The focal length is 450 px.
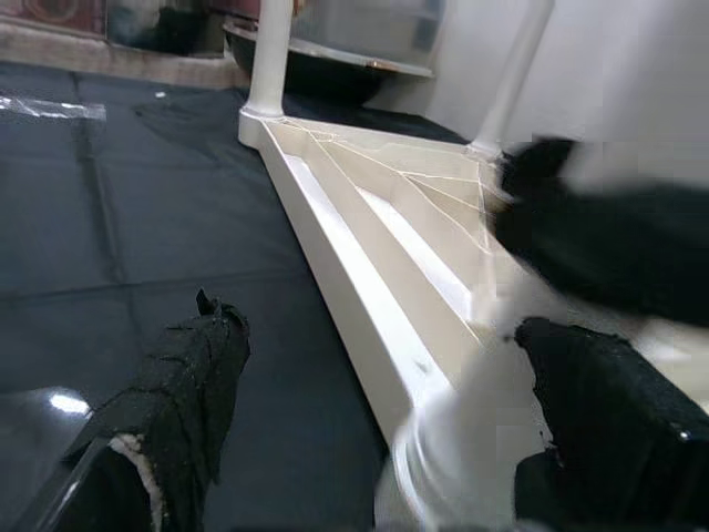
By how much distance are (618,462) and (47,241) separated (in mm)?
283

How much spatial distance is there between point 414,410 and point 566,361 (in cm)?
9.2

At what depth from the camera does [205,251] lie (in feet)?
0.927

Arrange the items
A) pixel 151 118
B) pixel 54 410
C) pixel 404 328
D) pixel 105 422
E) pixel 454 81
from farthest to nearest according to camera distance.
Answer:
pixel 454 81
pixel 151 118
pixel 404 328
pixel 54 410
pixel 105 422

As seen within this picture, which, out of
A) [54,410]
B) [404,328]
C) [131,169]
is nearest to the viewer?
[54,410]

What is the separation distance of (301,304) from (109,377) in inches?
4.14

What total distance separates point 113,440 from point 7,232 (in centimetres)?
25.4

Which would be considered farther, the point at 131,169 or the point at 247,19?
the point at 247,19

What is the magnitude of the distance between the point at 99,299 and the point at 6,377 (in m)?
0.056

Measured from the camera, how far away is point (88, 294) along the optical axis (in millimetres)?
221

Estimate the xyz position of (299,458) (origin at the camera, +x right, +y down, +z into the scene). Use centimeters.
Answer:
(-2.2, 7.3, 16.9)

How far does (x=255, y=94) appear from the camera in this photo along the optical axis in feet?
1.620

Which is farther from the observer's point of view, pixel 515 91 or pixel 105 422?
pixel 515 91

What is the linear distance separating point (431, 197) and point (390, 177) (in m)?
0.051

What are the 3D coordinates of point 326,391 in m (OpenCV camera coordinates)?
(-0.015, 0.057, 0.202)

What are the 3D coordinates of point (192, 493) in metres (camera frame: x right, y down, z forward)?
(-0.027, 0.036, 0.072)

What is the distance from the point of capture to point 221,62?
0.936m

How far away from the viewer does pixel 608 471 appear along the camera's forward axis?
0.073 metres

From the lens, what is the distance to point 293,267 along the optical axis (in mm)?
291

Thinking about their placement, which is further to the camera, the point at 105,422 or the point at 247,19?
the point at 247,19

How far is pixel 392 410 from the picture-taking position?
0.183m

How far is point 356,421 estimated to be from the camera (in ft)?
0.627

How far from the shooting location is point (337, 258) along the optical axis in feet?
0.828
